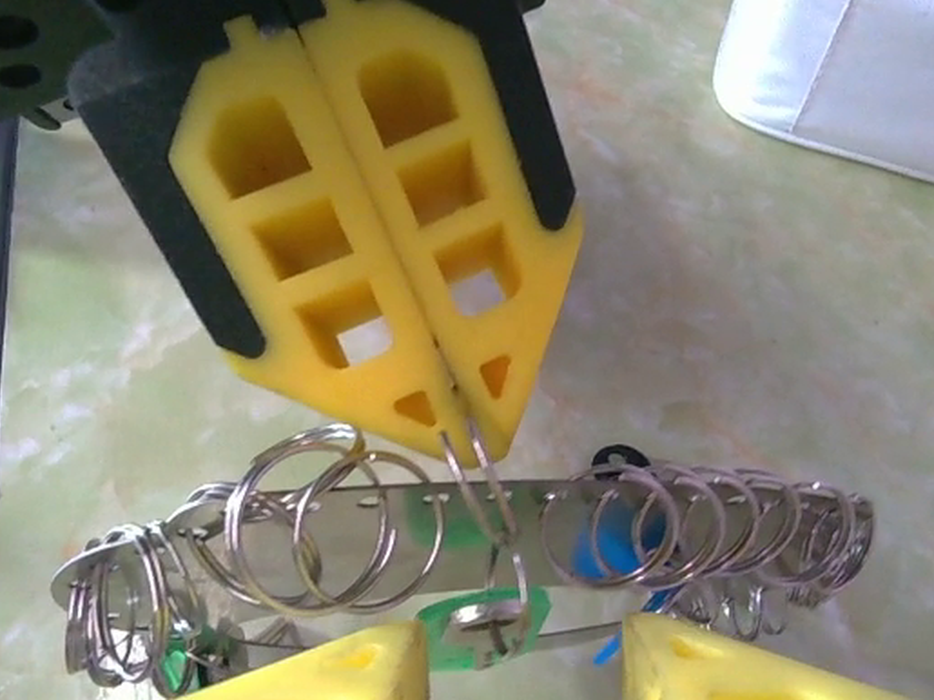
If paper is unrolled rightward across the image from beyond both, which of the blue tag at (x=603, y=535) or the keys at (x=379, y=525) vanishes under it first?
the keys

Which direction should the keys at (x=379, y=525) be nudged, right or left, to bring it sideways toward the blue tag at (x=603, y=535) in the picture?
right

